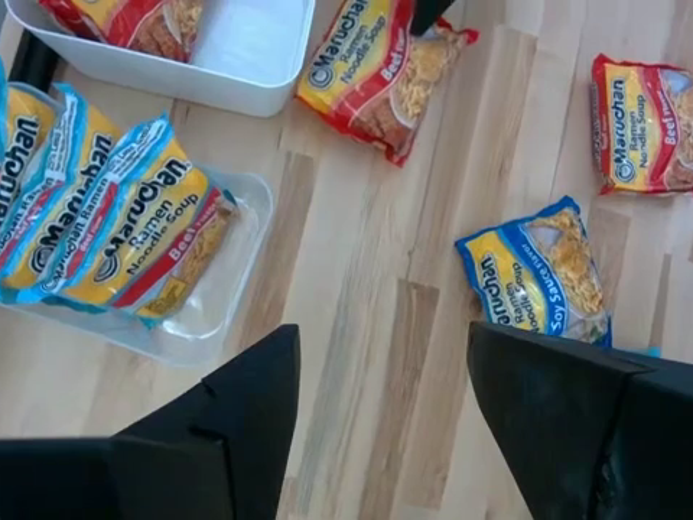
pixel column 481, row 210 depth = 43.3 centimetres
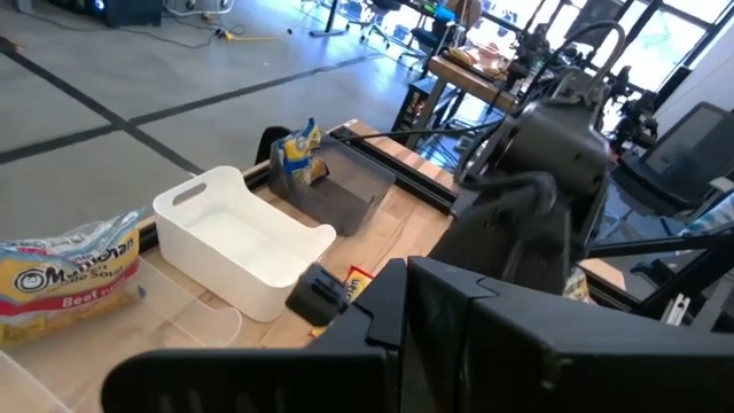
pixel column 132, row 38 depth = 268.2 centimetres
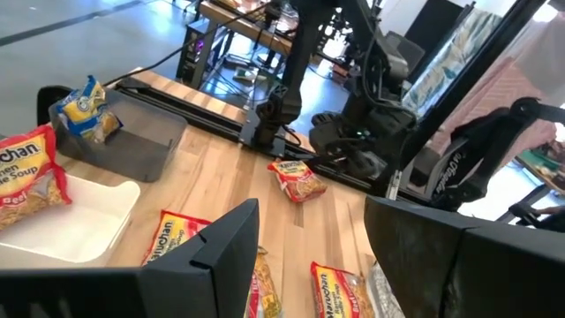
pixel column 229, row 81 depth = 258.9 centimetres
